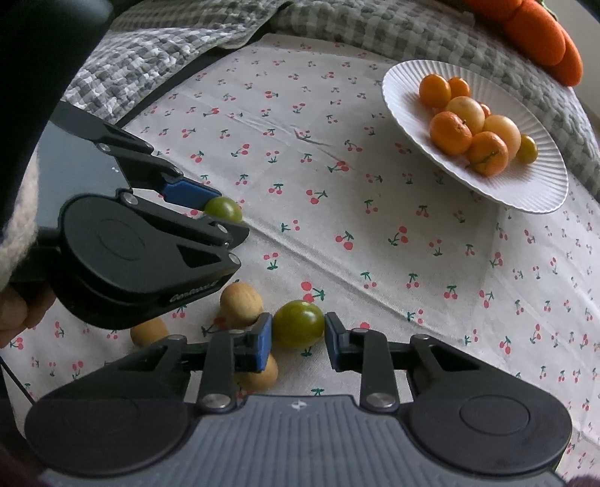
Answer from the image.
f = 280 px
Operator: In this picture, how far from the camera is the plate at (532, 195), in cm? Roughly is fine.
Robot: Around 18 centimeters.
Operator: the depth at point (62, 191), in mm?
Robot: Around 61 millimeters.
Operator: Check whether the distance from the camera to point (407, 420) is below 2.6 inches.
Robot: Yes.
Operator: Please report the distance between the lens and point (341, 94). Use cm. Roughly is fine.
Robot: Around 27 centimeters.
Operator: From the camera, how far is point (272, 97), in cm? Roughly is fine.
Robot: Around 27 centimeters.
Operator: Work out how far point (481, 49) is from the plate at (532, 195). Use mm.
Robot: Around 241 millimeters.
